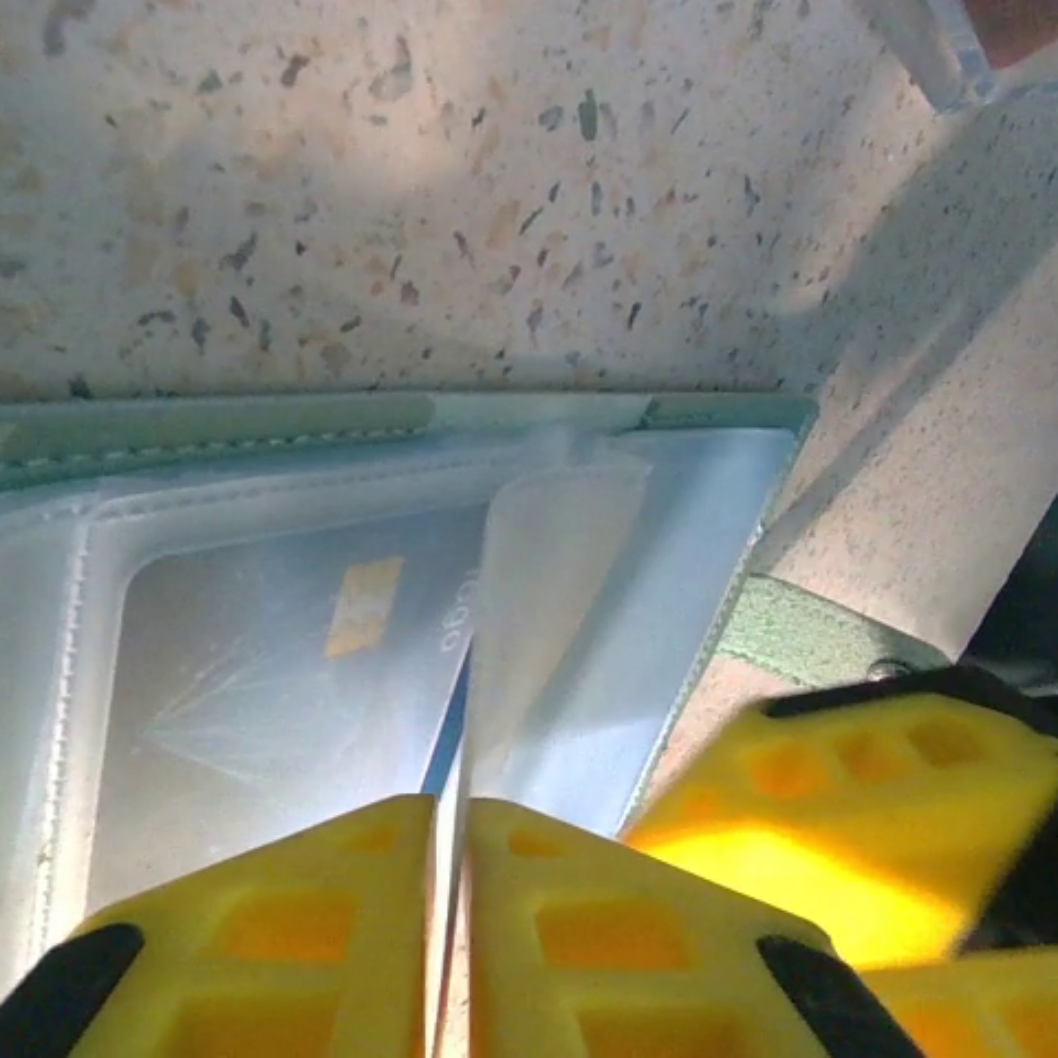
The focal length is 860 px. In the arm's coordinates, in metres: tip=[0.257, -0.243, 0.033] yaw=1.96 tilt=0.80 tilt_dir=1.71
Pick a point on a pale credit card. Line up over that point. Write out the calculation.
Pale credit card: pixel (263, 684)
Where the gripper would land: (358, 760)
Error right in the image ≈ -0.011 m
Error up in the image ≈ 0.021 m
Image right, in the arm's axes = (cos(yaw), sin(yaw)) = (cos(1.96), sin(1.96)) = (-0.379, 0.925)
Image up, in the arm's axes = (-sin(yaw), cos(yaw)) = (-0.925, -0.379)
Move = error right × image right + error up × image up = -0.011 × (-0.379, 0.925) + 0.021 × (-0.925, -0.379) = (-0.015, -0.018) m
Goal = tip + move = (0.257, -0.243) + (-0.015, -0.018) = (0.242, -0.261) m
Distance to move = √((-0.015)² + (-0.018)²) = 0.023 m
Lined up already (within 0.02 m)? 0.023 ≥ 0.02, so no
